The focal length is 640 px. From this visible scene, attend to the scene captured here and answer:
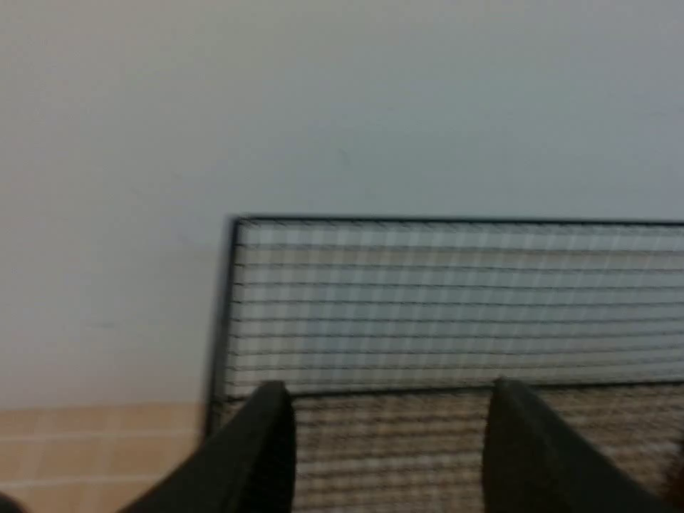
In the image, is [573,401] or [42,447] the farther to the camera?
[573,401]

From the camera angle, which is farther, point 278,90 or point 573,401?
point 573,401

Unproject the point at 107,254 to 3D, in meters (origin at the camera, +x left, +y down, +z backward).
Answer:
(0.155, -0.002, -0.440)

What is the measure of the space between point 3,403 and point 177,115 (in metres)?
0.279

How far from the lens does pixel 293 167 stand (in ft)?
1.356

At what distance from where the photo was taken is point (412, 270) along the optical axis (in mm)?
466

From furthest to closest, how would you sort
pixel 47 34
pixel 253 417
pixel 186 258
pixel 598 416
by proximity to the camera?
pixel 598 416
pixel 186 258
pixel 47 34
pixel 253 417

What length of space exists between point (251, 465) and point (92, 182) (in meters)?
0.361

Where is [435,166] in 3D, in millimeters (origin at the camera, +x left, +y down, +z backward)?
(-62, -59, -420)

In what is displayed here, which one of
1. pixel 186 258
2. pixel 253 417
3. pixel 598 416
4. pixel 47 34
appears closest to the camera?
pixel 253 417

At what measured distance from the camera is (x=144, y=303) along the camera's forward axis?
46.5 centimetres

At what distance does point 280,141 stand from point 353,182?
0.055 m

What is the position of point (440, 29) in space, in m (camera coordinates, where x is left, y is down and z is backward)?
(-0.057, -0.131, -0.371)

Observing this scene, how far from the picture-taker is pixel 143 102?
0.384m

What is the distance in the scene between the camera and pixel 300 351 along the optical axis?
50.2cm

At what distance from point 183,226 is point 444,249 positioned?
0.180 meters

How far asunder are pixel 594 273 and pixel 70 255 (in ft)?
1.232

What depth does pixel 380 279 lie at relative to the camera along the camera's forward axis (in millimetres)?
469

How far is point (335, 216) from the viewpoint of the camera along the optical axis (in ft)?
1.426

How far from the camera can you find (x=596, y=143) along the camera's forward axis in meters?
0.419

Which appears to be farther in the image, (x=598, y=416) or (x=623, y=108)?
(x=598, y=416)

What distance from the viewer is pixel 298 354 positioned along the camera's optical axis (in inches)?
19.87

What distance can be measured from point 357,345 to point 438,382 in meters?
0.087
